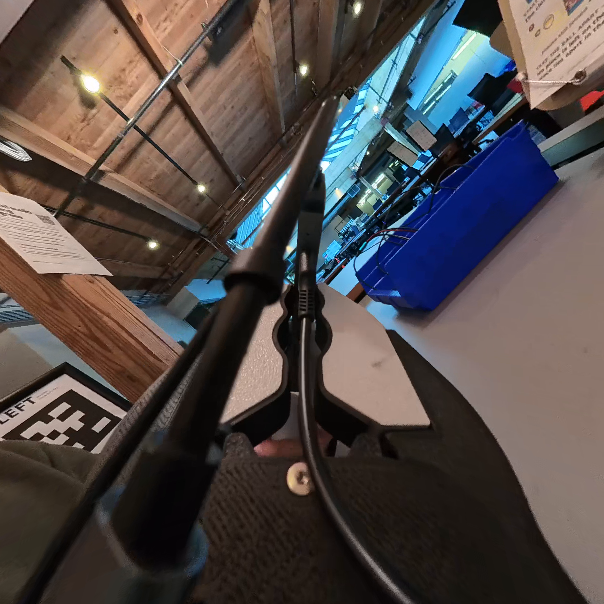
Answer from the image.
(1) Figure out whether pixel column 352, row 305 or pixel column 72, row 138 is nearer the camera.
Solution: pixel column 352, row 305
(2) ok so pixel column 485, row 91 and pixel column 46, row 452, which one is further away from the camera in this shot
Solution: pixel column 485, row 91
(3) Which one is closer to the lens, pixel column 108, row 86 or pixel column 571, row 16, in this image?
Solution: pixel column 571, row 16
